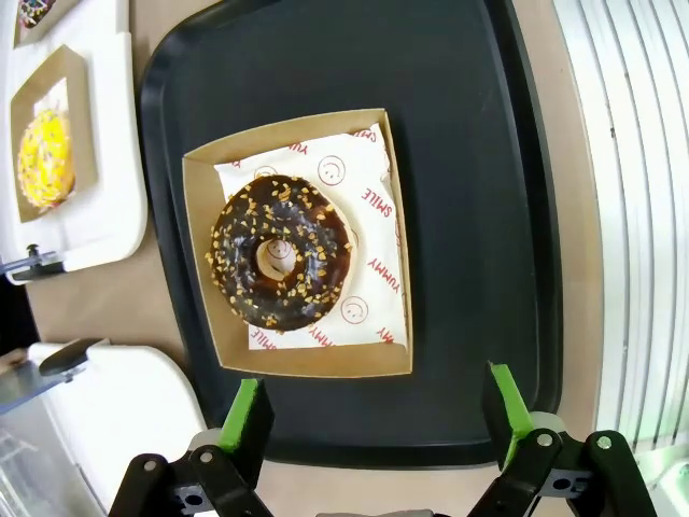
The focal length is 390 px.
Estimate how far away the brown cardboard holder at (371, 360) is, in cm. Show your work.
Physical size ≈ 15.6 cm
Edges: (284, 122), (315, 376)
Size in pixels = √((315 - 284)² + (376 - 122)²) = 256 px
Distance = focal length · physical size / size in pixels = 390 · 15.6 / 256 = 23.8 cm
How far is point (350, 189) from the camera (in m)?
0.230
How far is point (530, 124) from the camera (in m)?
0.196
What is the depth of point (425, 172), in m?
0.224
